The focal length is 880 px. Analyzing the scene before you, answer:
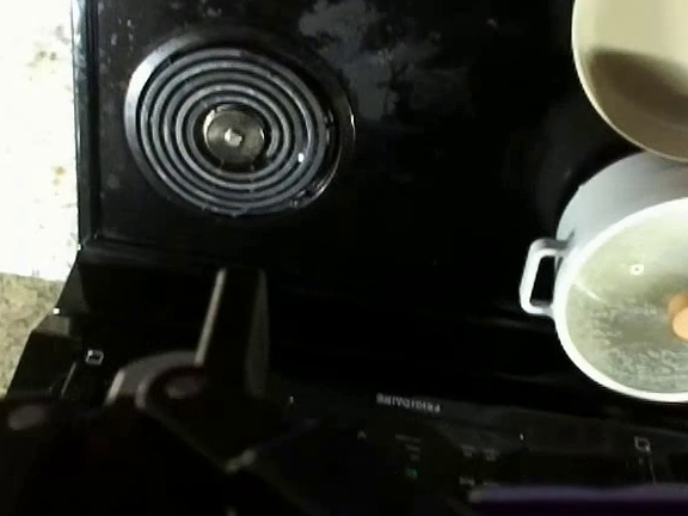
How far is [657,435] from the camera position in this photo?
2.935 feet

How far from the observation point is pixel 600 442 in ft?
2.875

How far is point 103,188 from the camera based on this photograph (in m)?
0.935

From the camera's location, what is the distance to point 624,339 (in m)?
0.848

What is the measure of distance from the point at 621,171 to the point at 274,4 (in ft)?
1.194

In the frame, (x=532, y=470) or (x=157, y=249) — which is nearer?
(x=532, y=470)

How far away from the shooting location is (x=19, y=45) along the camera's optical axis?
88.0 cm

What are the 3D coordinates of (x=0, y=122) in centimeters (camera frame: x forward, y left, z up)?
(93.3, 36.8, 14.6)

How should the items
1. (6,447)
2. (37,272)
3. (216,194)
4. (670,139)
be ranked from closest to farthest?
(6,447)
(670,139)
(216,194)
(37,272)

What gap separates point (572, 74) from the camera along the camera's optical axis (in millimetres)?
837

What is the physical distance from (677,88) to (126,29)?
52.5 cm

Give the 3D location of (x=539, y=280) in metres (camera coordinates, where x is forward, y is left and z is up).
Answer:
(0.929, -0.206, -0.023)

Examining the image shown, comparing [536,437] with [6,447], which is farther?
[536,437]

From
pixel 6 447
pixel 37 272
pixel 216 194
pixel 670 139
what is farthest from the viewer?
pixel 37 272

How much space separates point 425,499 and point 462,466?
0.767 meters

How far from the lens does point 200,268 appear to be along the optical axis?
984 mm

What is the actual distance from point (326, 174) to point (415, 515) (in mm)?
825

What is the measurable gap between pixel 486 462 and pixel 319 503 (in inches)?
30.85

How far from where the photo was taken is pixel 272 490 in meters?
0.089

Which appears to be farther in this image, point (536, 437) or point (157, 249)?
point (157, 249)

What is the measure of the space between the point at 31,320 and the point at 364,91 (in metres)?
0.466

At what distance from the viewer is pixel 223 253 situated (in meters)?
0.973

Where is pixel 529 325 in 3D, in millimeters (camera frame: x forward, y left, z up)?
(994, -209, -75)
